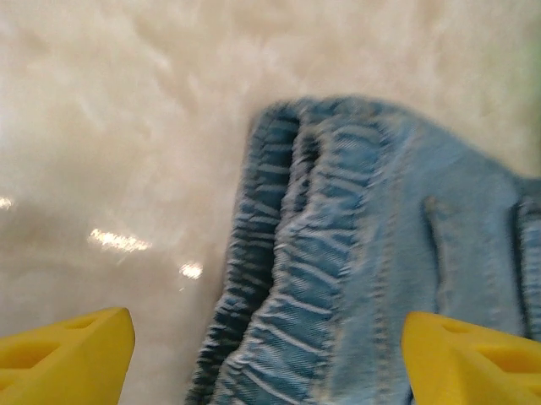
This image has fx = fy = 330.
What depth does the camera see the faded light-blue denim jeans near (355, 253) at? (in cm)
18.3 centimeters
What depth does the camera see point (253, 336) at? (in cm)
15.3 centimeters
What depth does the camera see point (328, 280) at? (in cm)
17.2 centimeters
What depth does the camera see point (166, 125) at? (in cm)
17.1 centimeters
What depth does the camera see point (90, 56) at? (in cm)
15.3 centimeters
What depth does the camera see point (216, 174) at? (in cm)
18.4 centimeters
